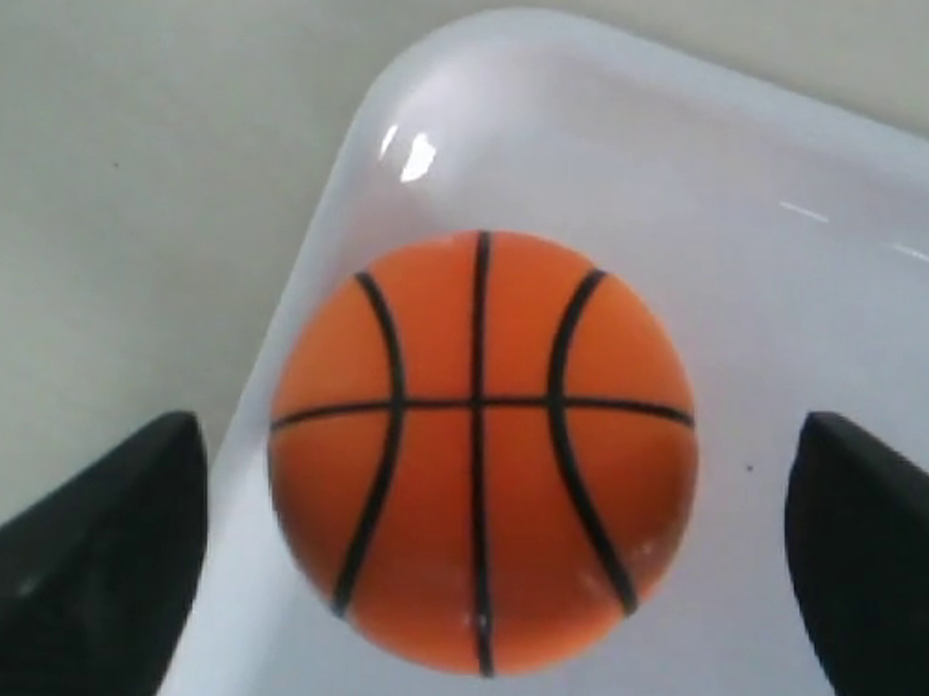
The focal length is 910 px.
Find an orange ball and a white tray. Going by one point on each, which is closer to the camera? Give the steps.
Orange ball: at (485, 445), depth ≈ 10.3 cm
White tray: at (828, 260), depth ≈ 14.6 cm
Comparison: 10.3 < 14.6
Closer to the camera: orange ball
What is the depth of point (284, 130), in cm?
16.8
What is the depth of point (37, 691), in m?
0.08
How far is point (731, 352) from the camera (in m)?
0.15
